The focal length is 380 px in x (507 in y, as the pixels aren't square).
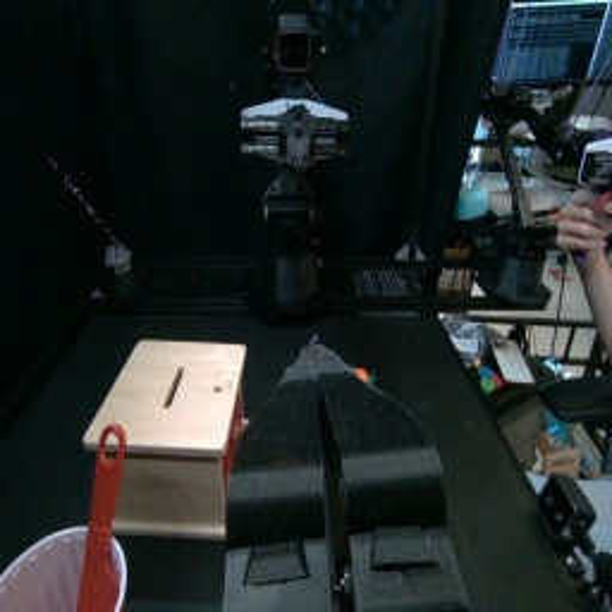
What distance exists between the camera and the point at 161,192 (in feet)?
3.355

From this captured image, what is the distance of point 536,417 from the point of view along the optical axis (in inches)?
41.35

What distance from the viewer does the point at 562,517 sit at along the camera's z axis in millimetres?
440

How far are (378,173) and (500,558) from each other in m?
0.758

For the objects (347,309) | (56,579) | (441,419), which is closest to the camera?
(56,579)

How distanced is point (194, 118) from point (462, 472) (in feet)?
2.833

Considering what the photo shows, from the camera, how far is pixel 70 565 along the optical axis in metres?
0.331

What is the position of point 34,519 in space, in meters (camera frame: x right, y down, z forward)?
(-0.353, 0.206, 0.481)

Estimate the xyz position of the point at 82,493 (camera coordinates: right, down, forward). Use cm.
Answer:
(-30.8, 19.1, 50.8)

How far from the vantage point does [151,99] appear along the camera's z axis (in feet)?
3.087

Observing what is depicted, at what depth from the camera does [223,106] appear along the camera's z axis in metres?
0.959

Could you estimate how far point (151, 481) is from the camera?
0.431m

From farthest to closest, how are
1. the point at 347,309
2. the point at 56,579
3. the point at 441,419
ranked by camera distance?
the point at 347,309
the point at 441,419
the point at 56,579

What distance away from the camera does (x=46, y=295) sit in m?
0.728

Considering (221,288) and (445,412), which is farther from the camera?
(221,288)

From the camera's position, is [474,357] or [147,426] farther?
[474,357]

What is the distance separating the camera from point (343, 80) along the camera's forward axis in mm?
948

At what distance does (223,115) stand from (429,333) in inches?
25.71

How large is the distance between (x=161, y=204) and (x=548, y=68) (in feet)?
3.885

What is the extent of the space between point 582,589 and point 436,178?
0.828 m

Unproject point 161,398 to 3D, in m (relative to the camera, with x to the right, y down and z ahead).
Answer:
(-0.176, 0.081, 0.451)

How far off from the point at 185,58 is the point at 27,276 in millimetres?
525

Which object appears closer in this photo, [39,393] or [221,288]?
[39,393]
